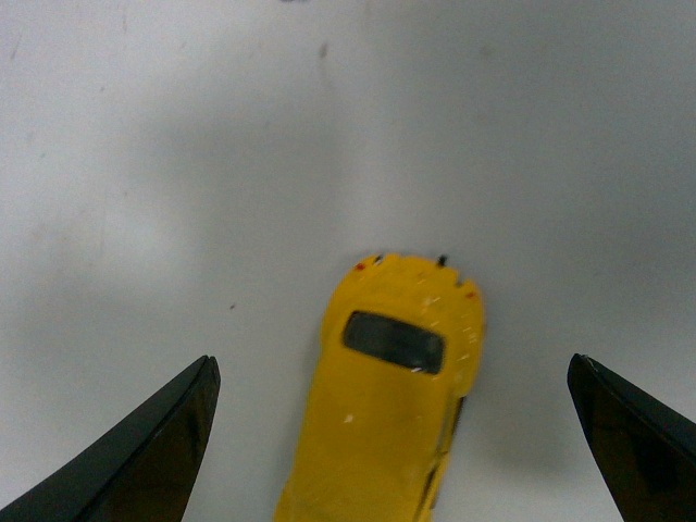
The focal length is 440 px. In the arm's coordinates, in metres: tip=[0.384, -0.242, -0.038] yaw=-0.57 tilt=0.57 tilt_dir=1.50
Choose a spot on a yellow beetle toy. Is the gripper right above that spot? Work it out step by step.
Yellow beetle toy: at (388, 418)
Where the gripper would land: (386, 357)
Gap right in the image ≈ 0.001 m
Gap up in the image ≈ -0.013 m
Image right, in the arm's axes = (cos(yaw), sin(yaw)) = (cos(-0.57), sin(-0.57)) = (0.842, -0.540)
Image up, in the arm's axes = (-sin(yaw), cos(yaw)) = (0.540, 0.842)
Move = gap right × image right + gap up × image up = 0.001 × (0.842, -0.540) + (-0.013) × (0.540, 0.842) = (-0.006, -0.011) m
New position = tip + move = (0.384, -0.242) + (-0.006, -0.011) = (0.378, -0.253) m
Length of the move = √((-0.006)² + (-0.011)²) = 0.013 m
Lined up (within 0.02 m)? 0.013 < 0.02, so yes
